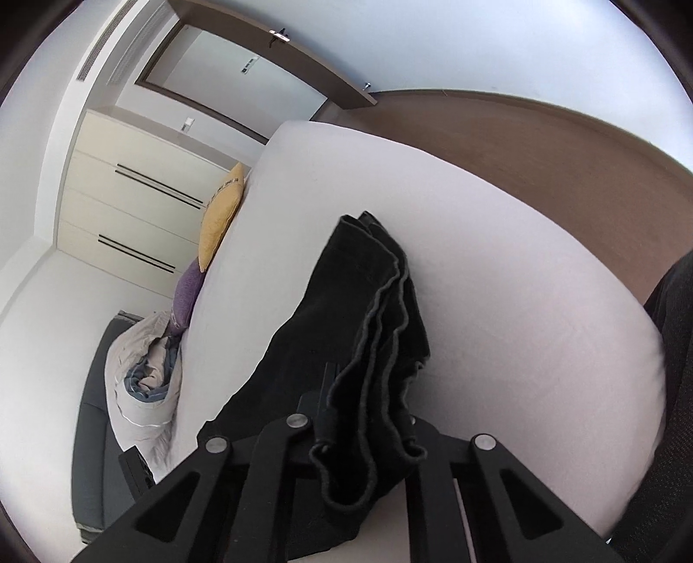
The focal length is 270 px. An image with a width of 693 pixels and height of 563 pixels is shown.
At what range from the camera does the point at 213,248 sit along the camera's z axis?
1.055 metres

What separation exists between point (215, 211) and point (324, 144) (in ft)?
2.538

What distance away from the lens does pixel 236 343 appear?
0.412m

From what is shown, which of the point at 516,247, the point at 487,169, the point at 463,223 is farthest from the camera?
the point at 487,169

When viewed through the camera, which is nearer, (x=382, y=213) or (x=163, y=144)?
(x=382, y=213)

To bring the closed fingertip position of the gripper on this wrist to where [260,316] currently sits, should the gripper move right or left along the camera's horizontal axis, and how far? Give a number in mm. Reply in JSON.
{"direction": "left", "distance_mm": 122}

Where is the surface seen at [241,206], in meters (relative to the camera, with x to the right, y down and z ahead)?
(-0.407, -0.361, 0.925)

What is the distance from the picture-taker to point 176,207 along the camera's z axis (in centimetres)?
196.6

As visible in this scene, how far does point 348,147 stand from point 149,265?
9.038 feet

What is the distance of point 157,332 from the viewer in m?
1.133

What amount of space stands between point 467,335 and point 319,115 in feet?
12.607

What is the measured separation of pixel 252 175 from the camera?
1063mm

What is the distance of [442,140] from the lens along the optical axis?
1034mm

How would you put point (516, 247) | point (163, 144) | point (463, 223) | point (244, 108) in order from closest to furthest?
point (516, 247) → point (463, 223) → point (163, 144) → point (244, 108)

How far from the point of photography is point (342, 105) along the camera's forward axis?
2146mm

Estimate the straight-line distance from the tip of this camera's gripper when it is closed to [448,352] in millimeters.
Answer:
56

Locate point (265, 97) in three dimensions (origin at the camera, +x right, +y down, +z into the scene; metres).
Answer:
(-1.080, -2.679, 2.623)

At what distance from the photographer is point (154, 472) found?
0.817m

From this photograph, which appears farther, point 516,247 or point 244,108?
point 244,108

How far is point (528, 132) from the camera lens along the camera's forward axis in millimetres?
673

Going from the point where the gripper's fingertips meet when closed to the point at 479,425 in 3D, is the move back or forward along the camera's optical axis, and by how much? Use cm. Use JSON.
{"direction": "back", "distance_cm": 2.2}

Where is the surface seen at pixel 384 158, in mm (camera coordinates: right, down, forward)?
(40, -148, 247)

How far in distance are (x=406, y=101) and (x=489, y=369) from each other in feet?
6.280

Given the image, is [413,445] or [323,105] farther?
[323,105]

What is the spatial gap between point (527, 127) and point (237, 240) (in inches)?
44.38

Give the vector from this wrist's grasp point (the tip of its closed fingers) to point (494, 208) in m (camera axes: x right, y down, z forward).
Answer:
(0.092, -0.094, 0.011)

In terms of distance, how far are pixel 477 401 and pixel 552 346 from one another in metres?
0.046
